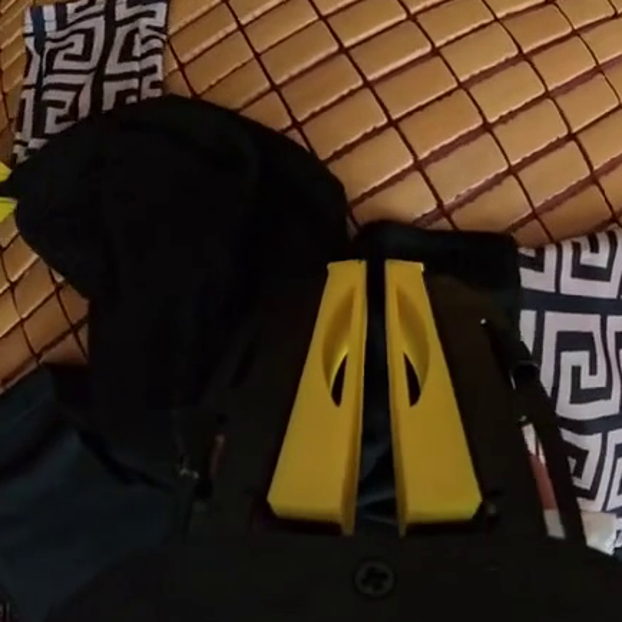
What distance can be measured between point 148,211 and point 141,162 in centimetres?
2.5

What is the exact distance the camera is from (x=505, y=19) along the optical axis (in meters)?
0.153

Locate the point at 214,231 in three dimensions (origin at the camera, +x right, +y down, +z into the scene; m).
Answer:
(-0.042, -0.033, 0.171)

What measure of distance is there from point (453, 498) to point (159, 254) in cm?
15.7

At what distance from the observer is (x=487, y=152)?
161mm

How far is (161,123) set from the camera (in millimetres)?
175

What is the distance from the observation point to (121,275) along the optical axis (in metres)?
0.180

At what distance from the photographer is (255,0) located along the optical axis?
17.0cm

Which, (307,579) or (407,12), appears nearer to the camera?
(307,579)

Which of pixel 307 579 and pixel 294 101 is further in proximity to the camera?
pixel 294 101

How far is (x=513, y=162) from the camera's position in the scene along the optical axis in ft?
0.526

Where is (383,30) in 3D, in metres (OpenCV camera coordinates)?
(0.032, -0.135, 0.163)

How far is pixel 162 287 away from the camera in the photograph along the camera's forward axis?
0.176 metres

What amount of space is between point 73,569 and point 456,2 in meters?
0.383

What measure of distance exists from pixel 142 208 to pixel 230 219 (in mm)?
46

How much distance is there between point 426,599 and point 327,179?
155mm

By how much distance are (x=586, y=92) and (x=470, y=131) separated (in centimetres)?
7.1

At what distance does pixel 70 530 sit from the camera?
0.196 meters

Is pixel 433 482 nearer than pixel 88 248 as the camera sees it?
Yes

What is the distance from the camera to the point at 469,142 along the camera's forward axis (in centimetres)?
16.2

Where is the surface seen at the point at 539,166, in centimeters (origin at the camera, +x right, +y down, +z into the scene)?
(10.6, -6.6, 15.9)
